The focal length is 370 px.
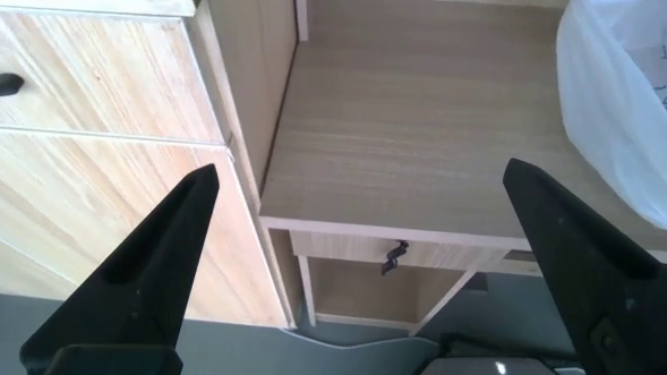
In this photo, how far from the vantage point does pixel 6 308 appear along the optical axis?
1.119 metres

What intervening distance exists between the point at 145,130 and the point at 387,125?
1.008 ft

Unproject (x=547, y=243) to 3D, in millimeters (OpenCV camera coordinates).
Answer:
(62, 16, 108)

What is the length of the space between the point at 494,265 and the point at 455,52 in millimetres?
340

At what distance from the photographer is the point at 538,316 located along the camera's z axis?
1091 mm

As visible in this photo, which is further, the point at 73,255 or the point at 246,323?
the point at 246,323

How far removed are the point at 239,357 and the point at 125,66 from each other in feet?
3.063

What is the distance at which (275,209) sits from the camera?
44.0 centimetres

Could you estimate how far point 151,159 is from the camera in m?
0.369

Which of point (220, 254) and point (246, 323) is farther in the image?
point (246, 323)

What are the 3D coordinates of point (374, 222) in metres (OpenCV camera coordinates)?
(0.047, 0.041, 0.431)

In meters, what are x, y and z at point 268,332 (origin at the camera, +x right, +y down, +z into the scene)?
(-0.181, 0.411, 1.049)

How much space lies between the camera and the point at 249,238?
51.1cm

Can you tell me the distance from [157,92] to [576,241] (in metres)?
0.296

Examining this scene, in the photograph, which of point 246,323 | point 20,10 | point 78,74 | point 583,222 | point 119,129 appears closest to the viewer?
point 583,222

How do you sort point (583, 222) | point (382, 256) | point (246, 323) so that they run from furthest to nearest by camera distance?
point (246, 323) > point (382, 256) > point (583, 222)

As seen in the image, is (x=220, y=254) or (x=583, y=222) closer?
(x=583, y=222)

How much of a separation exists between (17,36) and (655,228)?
25.26 inches

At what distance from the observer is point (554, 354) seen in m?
1.039

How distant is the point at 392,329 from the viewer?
1061 mm

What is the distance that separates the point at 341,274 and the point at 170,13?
2.820 feet

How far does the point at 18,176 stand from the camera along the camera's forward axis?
0.420 meters

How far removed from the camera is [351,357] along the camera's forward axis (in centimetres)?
102.0
